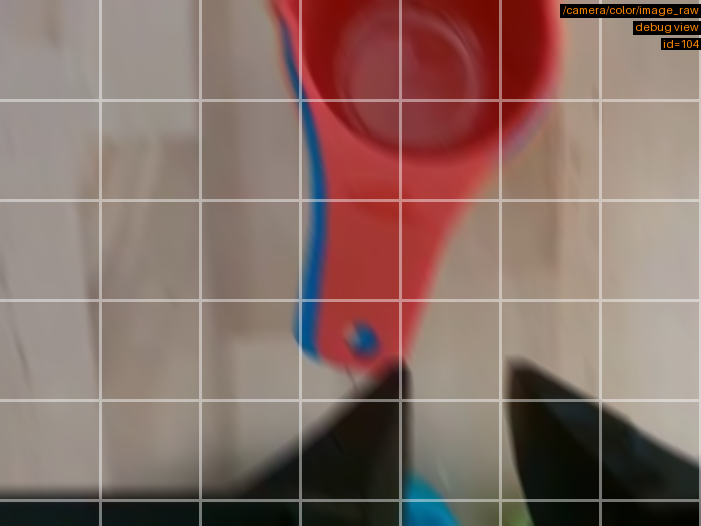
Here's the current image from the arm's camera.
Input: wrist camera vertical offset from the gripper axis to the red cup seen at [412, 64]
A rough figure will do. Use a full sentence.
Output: According to the wrist camera, the red cup seen at [412, 64] sits relative to the claw's center line at 7cm up.
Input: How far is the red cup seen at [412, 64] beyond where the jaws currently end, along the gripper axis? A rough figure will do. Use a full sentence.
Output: The fingertips would draw level with the red cup seen at [412, 64] after a forward move of 11cm.
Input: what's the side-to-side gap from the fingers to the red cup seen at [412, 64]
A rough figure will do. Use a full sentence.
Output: The horizontal offset in the image from the tool tip to the red cup seen at [412, 64] is 1cm left.
